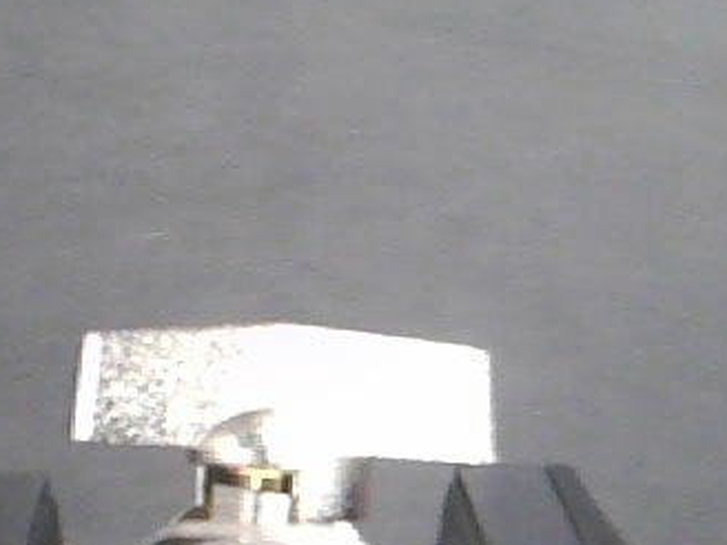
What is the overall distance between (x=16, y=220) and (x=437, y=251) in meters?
0.207

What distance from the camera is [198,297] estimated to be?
494mm

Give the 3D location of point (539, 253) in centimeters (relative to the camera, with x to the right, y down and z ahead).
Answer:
(8.4, -0.9, 54.2)

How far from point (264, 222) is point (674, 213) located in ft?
0.681

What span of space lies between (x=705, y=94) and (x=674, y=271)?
0.536 ft

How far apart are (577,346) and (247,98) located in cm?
24.6

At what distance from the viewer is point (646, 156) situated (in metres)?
0.611

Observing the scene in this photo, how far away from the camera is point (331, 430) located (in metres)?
0.122

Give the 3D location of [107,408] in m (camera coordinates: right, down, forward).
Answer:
(-0.031, 0.017, 0.130)

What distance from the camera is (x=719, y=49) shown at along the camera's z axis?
697 mm

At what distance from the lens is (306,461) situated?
119mm

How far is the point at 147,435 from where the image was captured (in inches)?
5.00

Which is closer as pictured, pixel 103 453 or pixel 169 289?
pixel 103 453

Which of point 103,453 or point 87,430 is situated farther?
point 103,453

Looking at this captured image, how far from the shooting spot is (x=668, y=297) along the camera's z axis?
528 mm

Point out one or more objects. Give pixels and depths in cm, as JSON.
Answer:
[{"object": "flat handles", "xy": [280, 391], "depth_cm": 12.2}]

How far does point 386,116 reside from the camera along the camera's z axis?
0.625 meters
